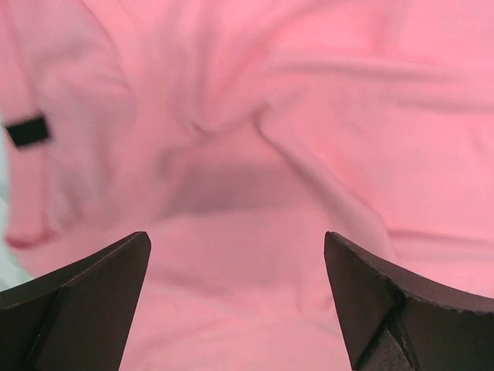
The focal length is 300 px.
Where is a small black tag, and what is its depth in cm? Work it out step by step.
Pixel: (32, 131)
Edge pixels: (10, 138), (47, 127)
Size in the image = sqrt((47 - 10)^2 + (138 - 127)^2) = 39 px
Real size ≈ 2.3 cm
Distance = focal length * real size / size in the image = 300 * 2.3 / 39 = 17.7 cm
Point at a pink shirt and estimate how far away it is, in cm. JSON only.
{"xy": [232, 129], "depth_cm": 19.2}
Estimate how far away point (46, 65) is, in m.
0.170
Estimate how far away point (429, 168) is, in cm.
21.4
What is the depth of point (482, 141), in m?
0.213
